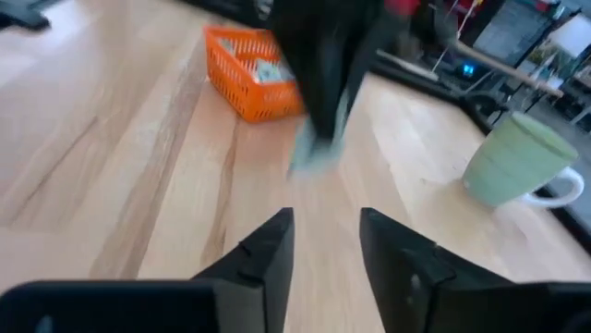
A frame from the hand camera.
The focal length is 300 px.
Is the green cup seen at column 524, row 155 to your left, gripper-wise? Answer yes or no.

no

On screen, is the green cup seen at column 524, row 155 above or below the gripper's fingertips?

above

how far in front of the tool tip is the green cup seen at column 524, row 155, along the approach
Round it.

23cm

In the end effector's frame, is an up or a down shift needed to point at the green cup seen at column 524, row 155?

down

